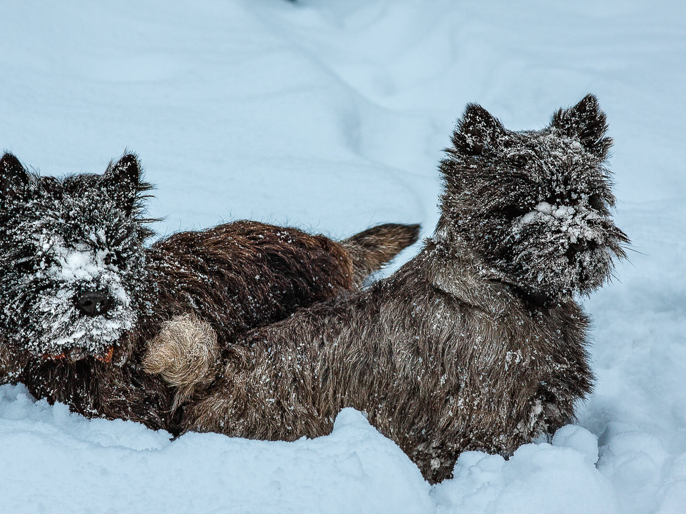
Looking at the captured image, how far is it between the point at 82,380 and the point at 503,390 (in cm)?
178

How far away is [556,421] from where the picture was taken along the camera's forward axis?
2.77 m

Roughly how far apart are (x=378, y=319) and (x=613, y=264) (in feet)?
3.24

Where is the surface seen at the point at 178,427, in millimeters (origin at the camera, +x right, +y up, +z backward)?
(-714, -743, -2771)

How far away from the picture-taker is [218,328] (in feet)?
9.51

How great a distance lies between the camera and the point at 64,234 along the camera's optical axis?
245 cm

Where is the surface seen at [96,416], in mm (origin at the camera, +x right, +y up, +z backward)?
(-1041, -675, -2691)

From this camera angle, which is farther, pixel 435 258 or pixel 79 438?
pixel 435 258

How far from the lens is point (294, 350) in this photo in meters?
2.80

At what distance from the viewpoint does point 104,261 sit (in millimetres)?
2512

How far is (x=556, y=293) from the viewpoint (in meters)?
2.64

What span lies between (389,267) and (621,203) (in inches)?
87.0

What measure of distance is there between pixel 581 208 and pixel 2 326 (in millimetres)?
2331

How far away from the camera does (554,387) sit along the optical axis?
2.75 m

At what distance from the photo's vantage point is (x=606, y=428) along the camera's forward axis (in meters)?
2.97

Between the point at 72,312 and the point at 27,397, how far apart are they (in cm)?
57

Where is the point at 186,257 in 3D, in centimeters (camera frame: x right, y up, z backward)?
(-72, 0, -295)

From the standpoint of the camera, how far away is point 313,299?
3.13 metres

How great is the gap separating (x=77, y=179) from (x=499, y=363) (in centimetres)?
192
